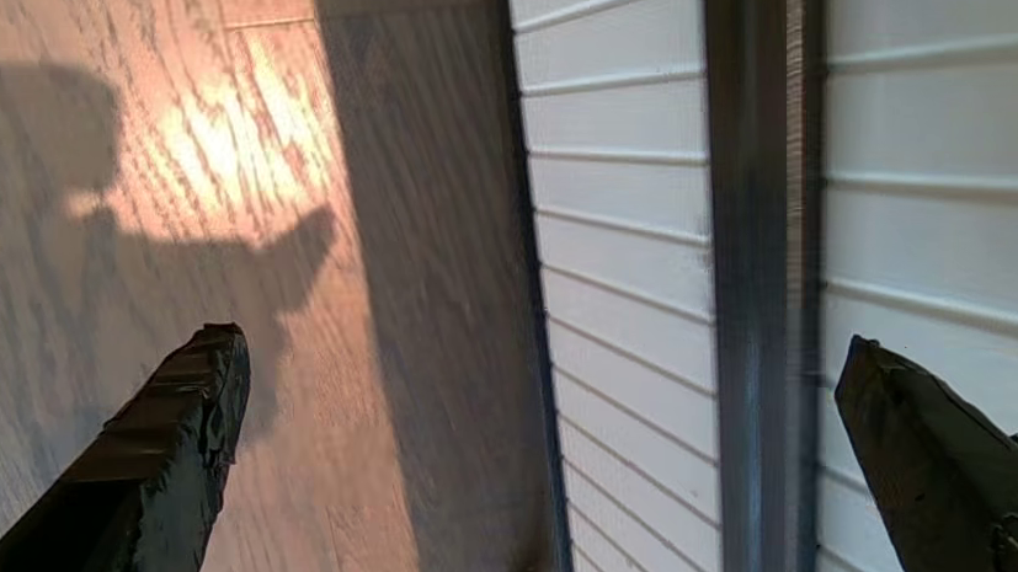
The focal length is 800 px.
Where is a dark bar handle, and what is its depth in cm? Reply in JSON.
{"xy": [753, 385], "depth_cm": 18.4}
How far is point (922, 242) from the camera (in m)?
0.142
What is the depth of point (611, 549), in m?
0.324
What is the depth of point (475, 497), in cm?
49.0
